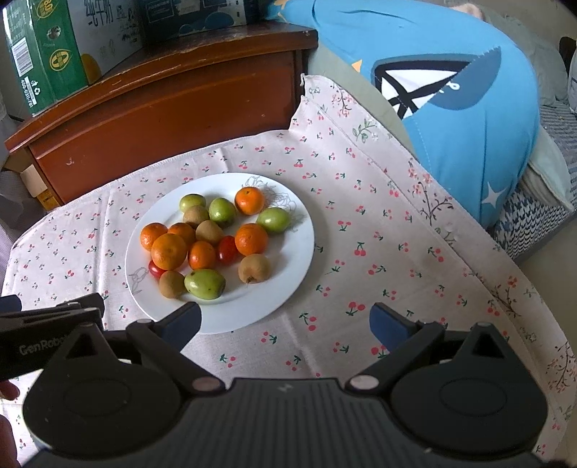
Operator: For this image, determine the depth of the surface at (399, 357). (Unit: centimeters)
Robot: 6.5
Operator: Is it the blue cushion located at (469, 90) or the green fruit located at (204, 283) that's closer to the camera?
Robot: blue cushion
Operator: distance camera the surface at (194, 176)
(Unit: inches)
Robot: 14.1
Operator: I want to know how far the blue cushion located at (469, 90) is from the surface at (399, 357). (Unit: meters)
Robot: 0.183
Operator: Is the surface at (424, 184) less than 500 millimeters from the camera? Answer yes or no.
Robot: yes
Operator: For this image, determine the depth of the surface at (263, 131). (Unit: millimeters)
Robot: 409
